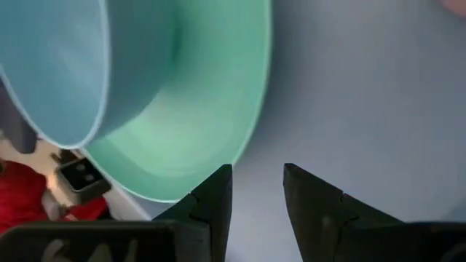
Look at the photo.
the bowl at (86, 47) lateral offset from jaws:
5.0 inches left
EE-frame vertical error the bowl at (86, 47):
2.1 inches up
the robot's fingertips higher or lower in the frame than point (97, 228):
higher
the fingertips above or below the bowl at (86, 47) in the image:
below
